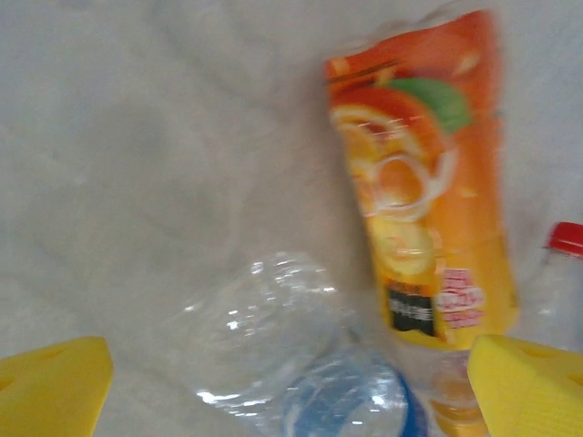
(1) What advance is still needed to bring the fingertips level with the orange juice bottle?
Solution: 0.050 m
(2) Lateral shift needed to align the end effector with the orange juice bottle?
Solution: right by 0.041 m
